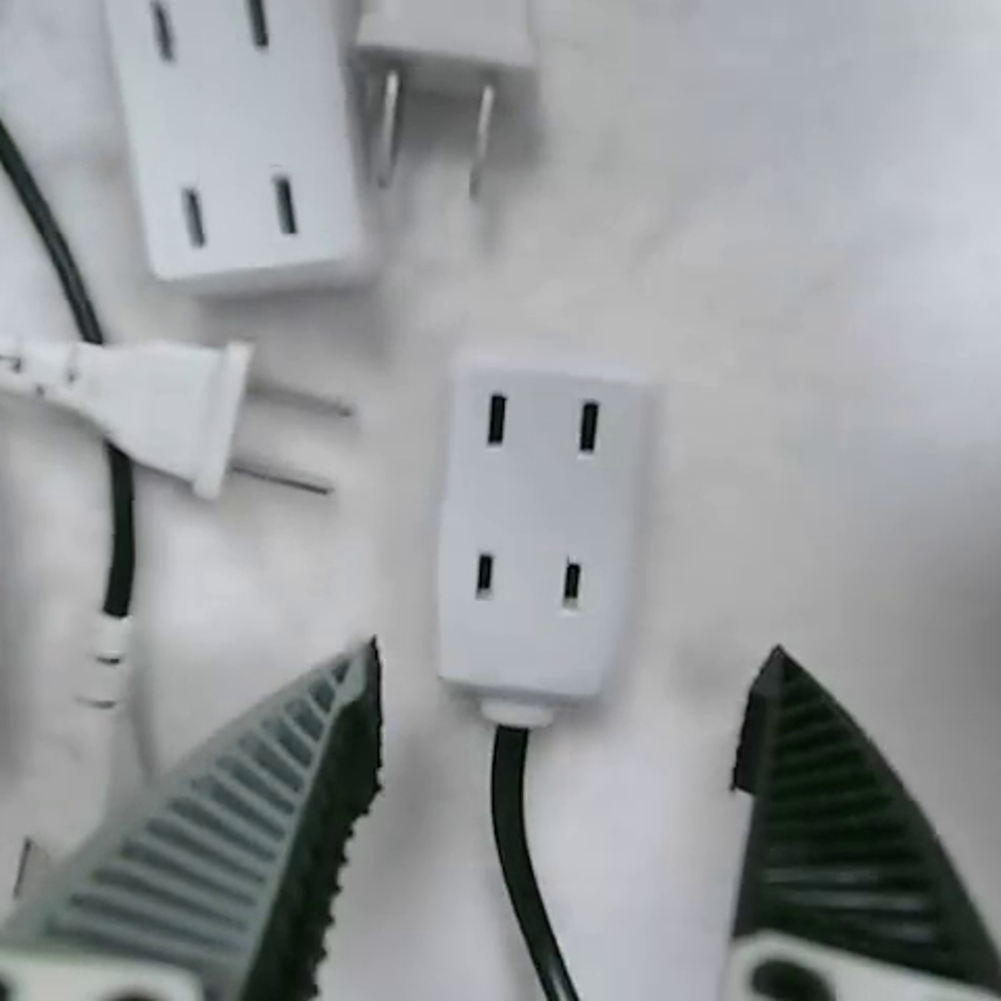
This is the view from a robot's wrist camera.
Grasp planning: width of the white socket block? Round it.
Around 3 cm across.
From the loose plug at pixel (155, 403), how far is the white socket block at pixel (534, 524)? Round it.
Close to 6 cm.
What's the end-to-end length of the white socket block? Round it.
Probably 5 cm.
What distance separates the white socket block from the camera? Round it.
Looks like 13 cm.
